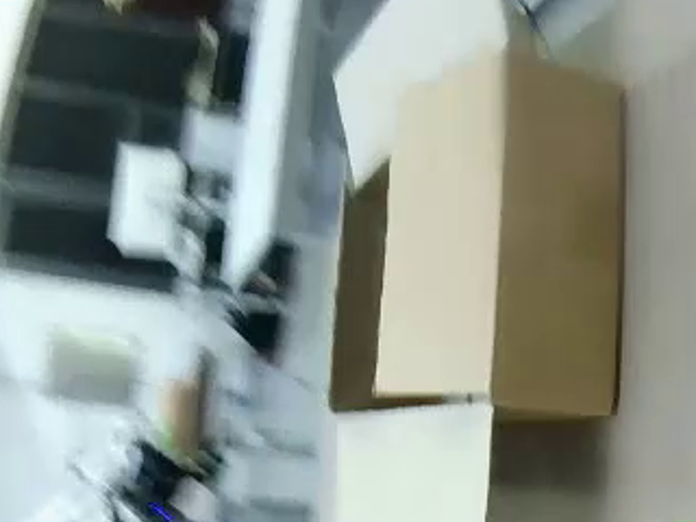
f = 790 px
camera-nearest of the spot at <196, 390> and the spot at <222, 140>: the spot at <196, 390>
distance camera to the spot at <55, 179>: 6.4 metres
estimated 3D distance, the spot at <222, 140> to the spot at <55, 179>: 1.9 metres
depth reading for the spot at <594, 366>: 0.5 metres
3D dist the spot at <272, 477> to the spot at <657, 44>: 3.3 metres
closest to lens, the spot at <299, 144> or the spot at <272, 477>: the spot at <299, 144>
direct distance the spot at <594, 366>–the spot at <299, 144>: 1.6 metres
